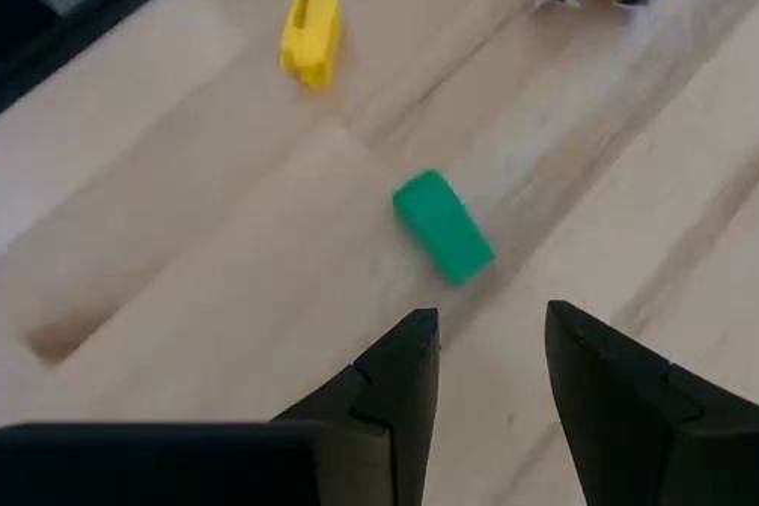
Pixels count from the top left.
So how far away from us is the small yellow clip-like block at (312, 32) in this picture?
approximately 18 cm
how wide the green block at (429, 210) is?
approximately 2 cm
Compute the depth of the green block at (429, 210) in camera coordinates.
approximately 16 cm
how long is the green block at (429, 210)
approximately 4 cm
